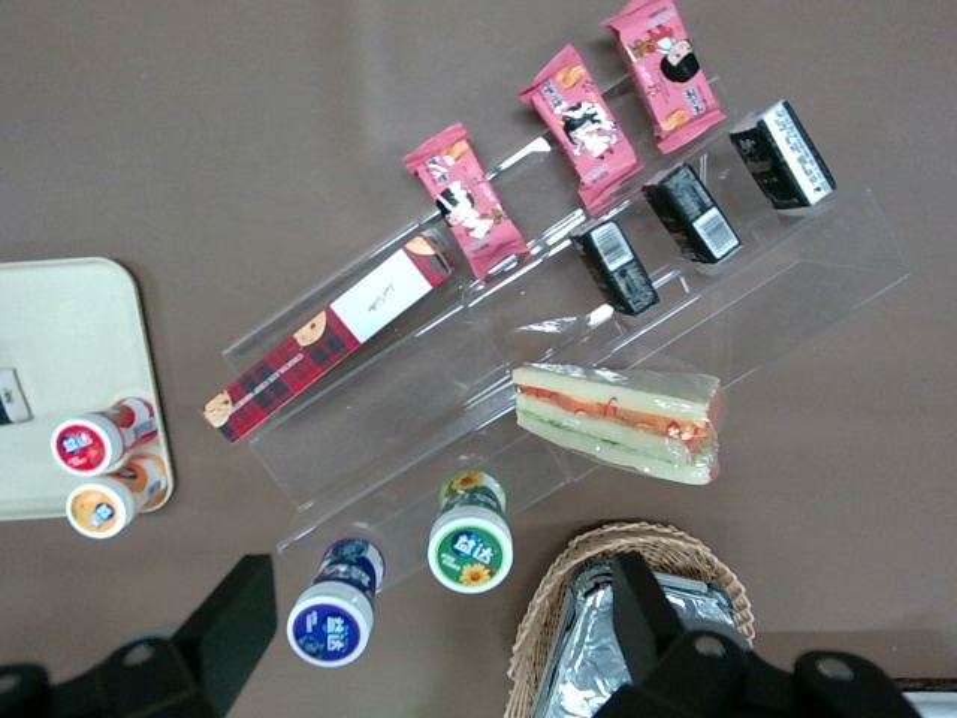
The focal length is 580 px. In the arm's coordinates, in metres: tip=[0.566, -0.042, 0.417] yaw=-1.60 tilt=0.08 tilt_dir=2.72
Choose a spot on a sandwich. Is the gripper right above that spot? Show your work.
Sandwich: at (621, 422)
Going straight down, the gripper lands at: (489, 329)
Offset right in the picture ~ 0.088 m
Offset up in the picture ~ -0.027 m
Picture right, in the arm's axes = (cos(yaw), sin(yaw)) = (cos(-1.60), sin(-1.60)) = (-0.029, -1.000)
Picture up, in the arm's axes = (-sin(yaw), cos(yaw)) = (1.000, -0.029)
Move = offset right * picture right + offset up * picture up = 0.088 * (-0.029, -1.000) + (-0.027) * (1.000, -0.029) = (-0.030, -0.087) m
Goal = tip + move = (0.566, -0.042) + (-0.030, -0.087) = (0.536, -0.129) m
Length of the move = sqrt((-0.030)**2 + (-0.087)**2) = 0.092 m
Lined up (within 0.02 m)? 0.092 >= 0.02, so no
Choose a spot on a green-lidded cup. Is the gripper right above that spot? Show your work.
Green-lidded cup: at (471, 548)
Going straight down, the gripper lands at: (489, 329)
Offset right in the picture ~ -0.007 m
Offset up in the picture ~ -0.106 m
Picture right, in the arm's axes = (cos(yaw), sin(yaw)) = (cos(-1.60), sin(-1.60)) = (-0.029, -1.000)
Picture up, in the arm's axes = (-sin(yaw), cos(yaw)) = (1.000, -0.029)
Move = offset right * picture right + offset up * picture up = -0.007 * (-0.029, -1.000) + (-0.106) * (1.000, -0.029) = (-0.106, 0.010) m
Goal = tip + move = (0.566, -0.042) + (-0.106, 0.010) = (0.460, -0.032) m
Length of the move = sqrt((-0.106)**2 + 0.010**2) = 0.106 m
Lined up (within 0.02 m)? 0.106 >= 0.02, so no
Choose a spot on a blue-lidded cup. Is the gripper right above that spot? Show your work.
Blue-lidded cup: at (332, 617)
Going straight down, the gripper lands at: (489, 329)
Offset right in the picture ~ -0.100 m
Offset up in the picture ~ -0.154 m
Picture right, in the arm's axes = (cos(yaw), sin(yaw)) = (cos(-1.60), sin(-1.60)) = (-0.029, -1.000)
Picture up, in the arm's axes = (-sin(yaw), cos(yaw)) = (1.000, -0.029)
Move = offset right * picture right + offset up * picture up = -0.100 * (-0.029, -1.000) + (-0.154) * (1.000, -0.029) = (-0.151, 0.104) m
Goal = tip + move = (0.566, -0.042) + (-0.151, 0.104) = (0.415, 0.062) m
Length of the move = sqrt((-0.151)**2 + 0.104**2) = 0.183 m
Lined up (within 0.02 m)? 0.183 >= 0.02, so no
